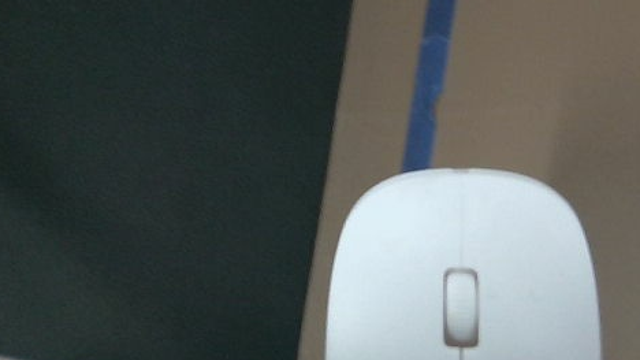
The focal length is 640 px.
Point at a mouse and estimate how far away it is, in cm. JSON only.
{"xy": [462, 352], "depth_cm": 13.5}
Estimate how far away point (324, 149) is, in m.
0.23
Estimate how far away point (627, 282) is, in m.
0.22
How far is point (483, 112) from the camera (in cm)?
22.3
